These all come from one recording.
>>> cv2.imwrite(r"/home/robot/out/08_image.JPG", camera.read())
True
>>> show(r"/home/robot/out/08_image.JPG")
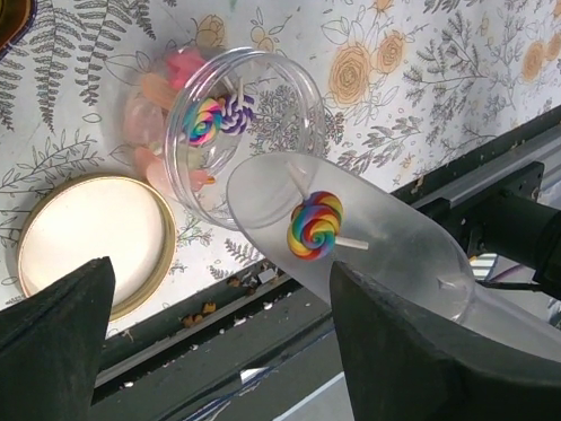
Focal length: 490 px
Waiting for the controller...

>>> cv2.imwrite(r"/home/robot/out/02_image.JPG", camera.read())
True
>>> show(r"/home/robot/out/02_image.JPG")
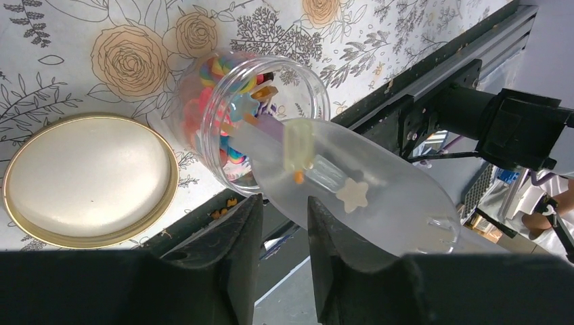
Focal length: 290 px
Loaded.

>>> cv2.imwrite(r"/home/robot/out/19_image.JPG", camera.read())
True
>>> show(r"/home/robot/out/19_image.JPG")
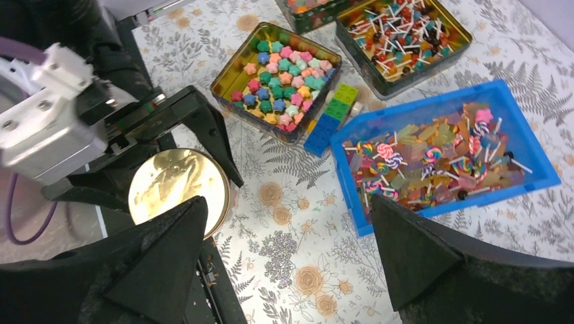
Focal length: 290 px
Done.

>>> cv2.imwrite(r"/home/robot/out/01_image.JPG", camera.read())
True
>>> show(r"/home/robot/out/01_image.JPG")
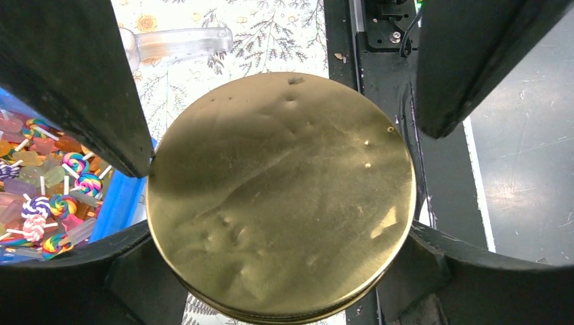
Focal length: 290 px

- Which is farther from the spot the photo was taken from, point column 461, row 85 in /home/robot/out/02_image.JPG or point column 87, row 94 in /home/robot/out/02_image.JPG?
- That's point column 461, row 85 in /home/robot/out/02_image.JPG.
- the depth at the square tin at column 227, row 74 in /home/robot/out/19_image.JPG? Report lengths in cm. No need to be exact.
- Depth: 52 cm.
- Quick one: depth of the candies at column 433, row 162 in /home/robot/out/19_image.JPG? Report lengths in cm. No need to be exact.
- It's 42 cm away.
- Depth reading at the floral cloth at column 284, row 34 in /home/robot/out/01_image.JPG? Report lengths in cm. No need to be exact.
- It's 39 cm away.
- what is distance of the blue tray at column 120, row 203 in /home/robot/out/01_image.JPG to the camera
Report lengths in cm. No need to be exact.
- I'd say 28 cm.
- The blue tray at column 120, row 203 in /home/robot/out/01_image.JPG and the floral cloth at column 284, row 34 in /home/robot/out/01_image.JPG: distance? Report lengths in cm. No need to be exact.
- I get 29 cm.
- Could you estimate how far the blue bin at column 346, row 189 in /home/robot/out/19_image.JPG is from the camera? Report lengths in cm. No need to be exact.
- Somewhere near 42 cm.
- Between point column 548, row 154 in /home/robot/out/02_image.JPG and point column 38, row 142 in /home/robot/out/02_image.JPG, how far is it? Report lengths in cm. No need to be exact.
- About 43 cm, straight-line.
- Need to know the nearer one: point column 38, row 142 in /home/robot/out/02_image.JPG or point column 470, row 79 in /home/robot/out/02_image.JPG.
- point column 38, row 142 in /home/robot/out/02_image.JPG
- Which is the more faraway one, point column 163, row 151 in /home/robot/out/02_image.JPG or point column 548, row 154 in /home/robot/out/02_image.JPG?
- My answer is point column 548, row 154 in /home/robot/out/02_image.JPG.
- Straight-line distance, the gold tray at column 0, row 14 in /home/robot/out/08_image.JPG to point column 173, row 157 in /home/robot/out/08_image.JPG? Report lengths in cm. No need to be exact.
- roughly 10 cm
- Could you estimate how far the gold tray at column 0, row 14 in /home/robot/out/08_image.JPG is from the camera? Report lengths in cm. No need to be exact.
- 18 cm.
